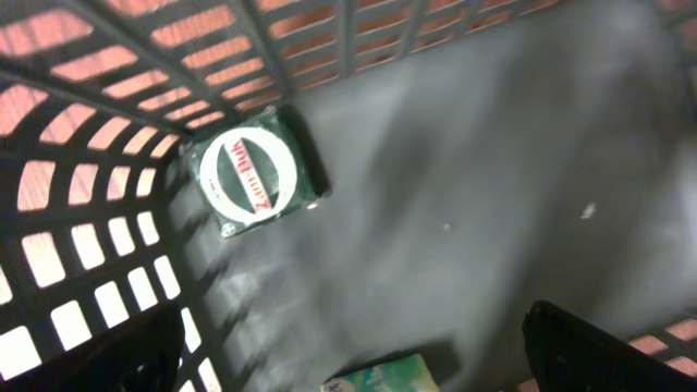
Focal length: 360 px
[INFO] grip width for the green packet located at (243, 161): 6.2 centimeters
